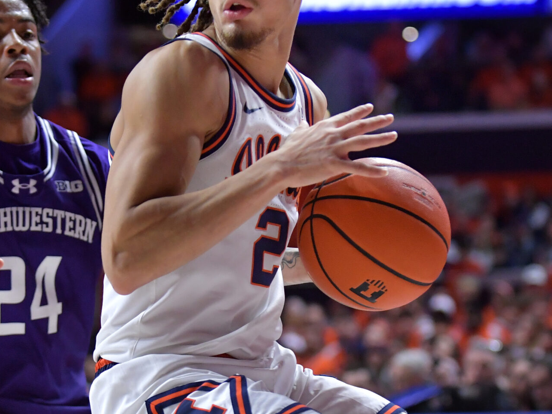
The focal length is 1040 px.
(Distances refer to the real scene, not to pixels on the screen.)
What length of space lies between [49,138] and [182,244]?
4.47 ft

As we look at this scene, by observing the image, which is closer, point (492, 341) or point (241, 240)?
point (241, 240)

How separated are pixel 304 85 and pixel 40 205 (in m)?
0.94

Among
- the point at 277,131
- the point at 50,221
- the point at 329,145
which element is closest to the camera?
the point at 329,145

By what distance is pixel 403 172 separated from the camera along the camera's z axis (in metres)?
2.76

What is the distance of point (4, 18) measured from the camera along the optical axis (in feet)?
11.0

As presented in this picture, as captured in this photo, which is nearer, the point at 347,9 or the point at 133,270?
the point at 133,270

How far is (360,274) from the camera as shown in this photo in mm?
2684

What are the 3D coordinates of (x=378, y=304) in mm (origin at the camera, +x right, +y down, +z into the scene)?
(271, 256, 2727)

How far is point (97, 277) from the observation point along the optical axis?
345 cm

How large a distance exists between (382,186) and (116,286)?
0.77 meters

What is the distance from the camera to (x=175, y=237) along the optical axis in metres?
2.22

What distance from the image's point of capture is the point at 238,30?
8.47ft

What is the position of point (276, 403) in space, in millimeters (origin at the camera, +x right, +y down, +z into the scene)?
(0, 429, 2255)

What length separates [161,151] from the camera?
2305 mm

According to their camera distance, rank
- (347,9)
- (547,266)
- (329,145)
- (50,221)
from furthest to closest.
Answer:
(347,9) → (547,266) → (50,221) → (329,145)

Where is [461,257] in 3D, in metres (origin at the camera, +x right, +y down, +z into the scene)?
(2.34, 0.64, 13.02)

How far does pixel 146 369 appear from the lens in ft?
7.92

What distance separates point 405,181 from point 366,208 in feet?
0.46

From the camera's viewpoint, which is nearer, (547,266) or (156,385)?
(156,385)

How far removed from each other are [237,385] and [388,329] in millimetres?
7427

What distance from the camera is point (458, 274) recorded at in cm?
1240

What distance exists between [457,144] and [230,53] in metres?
13.7
